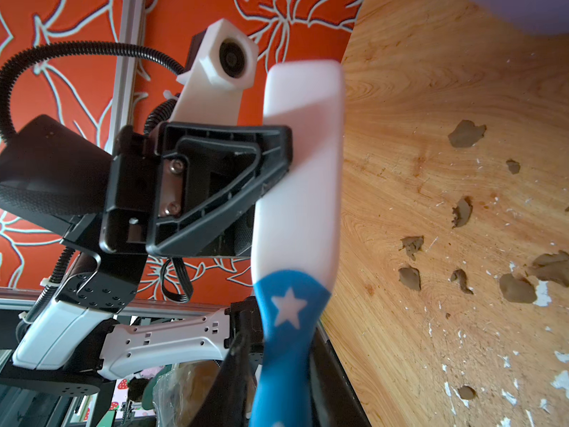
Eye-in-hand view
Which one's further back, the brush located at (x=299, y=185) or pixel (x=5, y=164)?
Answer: pixel (x=5, y=164)
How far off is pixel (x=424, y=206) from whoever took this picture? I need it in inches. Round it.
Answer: 12
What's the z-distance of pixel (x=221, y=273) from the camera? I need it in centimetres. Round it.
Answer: 73
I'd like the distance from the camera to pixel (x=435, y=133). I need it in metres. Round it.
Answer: 0.30
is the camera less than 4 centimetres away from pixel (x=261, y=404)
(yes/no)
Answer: No.
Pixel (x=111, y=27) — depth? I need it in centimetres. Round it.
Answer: 44
